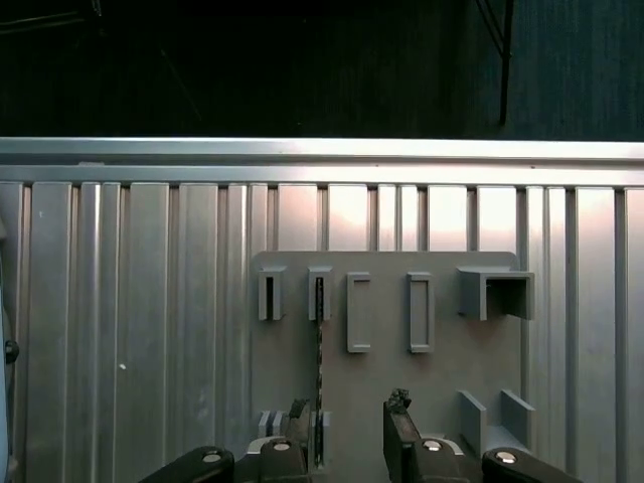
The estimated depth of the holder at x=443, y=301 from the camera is 309 millimetres.
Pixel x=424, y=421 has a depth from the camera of 308 millimetres.
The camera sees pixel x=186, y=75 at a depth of 1150 millimetres.
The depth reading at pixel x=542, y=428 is 314 millimetres.
